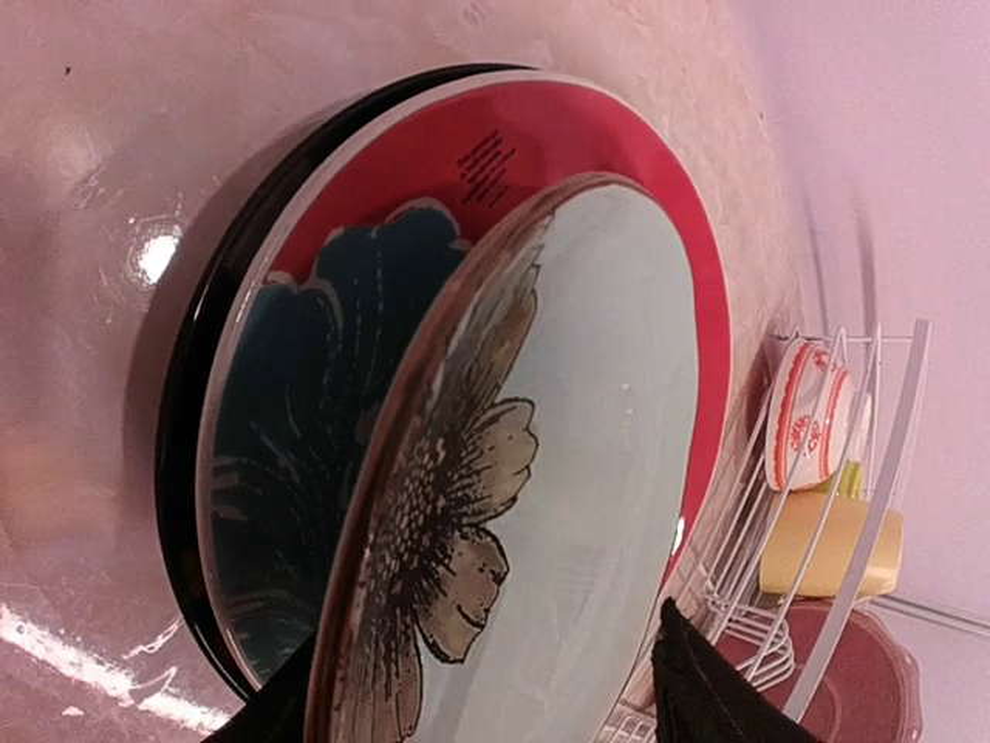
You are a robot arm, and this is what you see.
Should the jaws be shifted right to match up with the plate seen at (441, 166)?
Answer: Nope
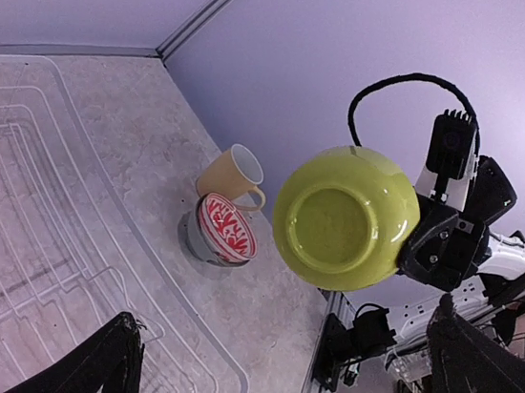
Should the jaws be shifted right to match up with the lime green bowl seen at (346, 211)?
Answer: Yep
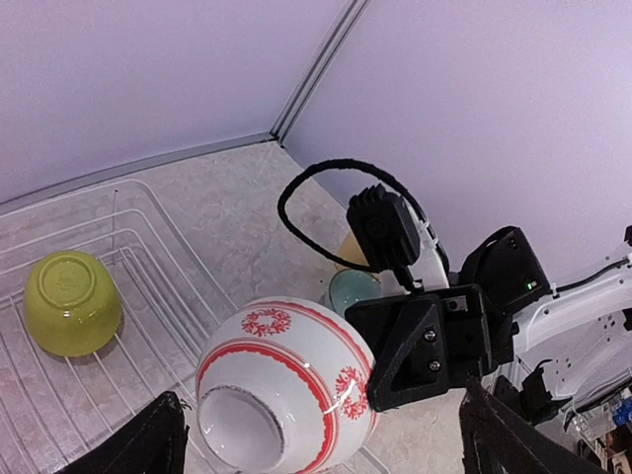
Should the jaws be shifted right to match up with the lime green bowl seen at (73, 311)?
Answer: Nope
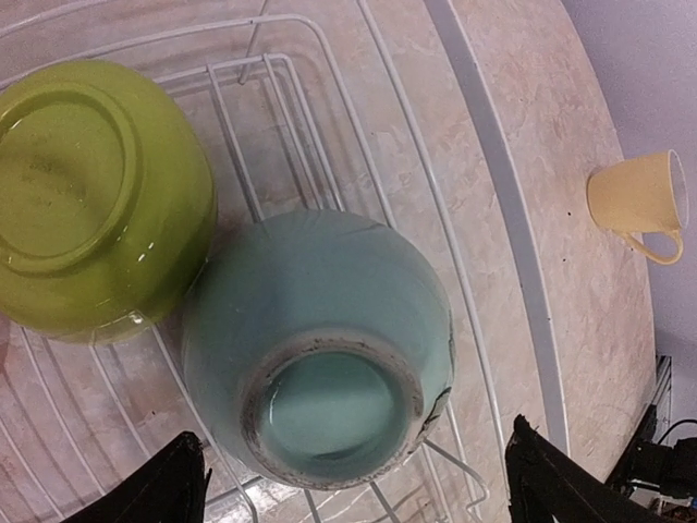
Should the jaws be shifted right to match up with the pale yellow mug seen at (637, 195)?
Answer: Yep
